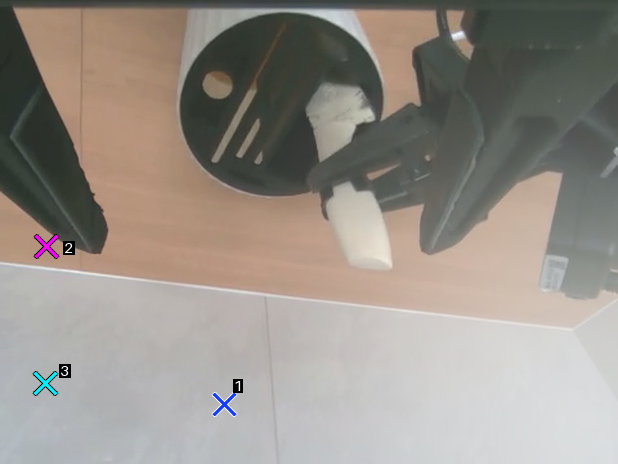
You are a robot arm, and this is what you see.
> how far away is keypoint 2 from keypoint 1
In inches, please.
Approximately 14.1 inches.
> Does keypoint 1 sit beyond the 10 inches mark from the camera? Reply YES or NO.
YES
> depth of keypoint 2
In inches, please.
About 24.3 inches.
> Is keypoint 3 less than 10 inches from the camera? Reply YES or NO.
NO
